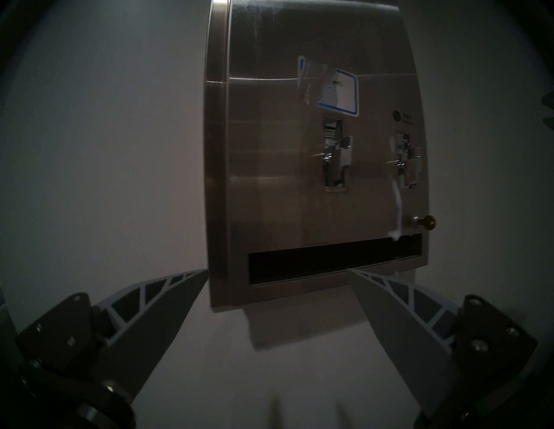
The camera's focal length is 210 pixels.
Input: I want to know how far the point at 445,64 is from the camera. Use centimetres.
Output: roughly 40.4 centimetres
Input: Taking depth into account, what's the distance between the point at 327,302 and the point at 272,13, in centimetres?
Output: roughly 37.3 centimetres
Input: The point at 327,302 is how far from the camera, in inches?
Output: roughly 11.6 inches
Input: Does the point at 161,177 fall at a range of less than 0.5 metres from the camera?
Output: yes
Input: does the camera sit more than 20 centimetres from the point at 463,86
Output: yes
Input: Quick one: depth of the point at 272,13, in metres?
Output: roughly 0.200 metres
